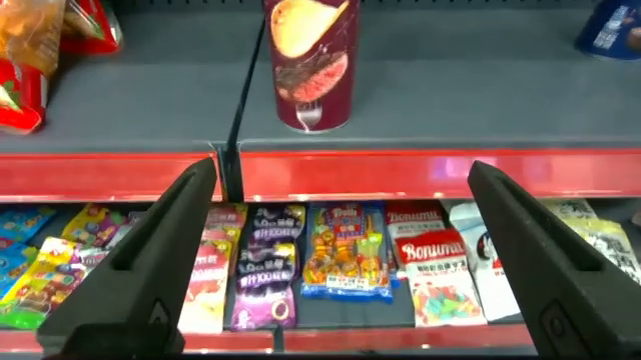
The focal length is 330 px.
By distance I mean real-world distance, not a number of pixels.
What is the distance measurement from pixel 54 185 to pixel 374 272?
0.473 meters

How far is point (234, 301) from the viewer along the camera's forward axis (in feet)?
1.871

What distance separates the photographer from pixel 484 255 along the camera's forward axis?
1.952 feet

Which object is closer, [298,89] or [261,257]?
[298,89]

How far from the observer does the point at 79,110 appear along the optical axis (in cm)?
28.9

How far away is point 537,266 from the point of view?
0.086 m

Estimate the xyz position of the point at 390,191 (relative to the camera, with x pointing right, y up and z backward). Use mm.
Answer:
(57, -3, -262)

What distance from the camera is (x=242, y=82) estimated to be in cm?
31.7

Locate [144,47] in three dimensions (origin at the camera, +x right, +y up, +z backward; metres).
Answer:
(-0.198, 0.160, -0.371)

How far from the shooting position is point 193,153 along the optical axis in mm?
253

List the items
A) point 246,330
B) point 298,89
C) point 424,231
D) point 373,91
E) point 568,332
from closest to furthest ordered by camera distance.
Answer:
point 568,332, point 298,89, point 373,91, point 246,330, point 424,231

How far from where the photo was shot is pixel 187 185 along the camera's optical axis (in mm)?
108

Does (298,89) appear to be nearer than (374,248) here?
Yes

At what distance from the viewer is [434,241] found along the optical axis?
2.010 ft

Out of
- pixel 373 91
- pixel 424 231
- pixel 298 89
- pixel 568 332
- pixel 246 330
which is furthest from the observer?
pixel 424 231

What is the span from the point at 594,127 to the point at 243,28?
38.0cm

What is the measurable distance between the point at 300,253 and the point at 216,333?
7.75 inches

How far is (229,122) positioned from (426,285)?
0.461 m

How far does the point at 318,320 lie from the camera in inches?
22.02

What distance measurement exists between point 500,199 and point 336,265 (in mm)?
507

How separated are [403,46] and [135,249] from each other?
36.5cm

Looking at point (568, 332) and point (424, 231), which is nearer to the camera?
point (568, 332)

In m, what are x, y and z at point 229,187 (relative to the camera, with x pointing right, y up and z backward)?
(-0.072, 0.000, -0.264)
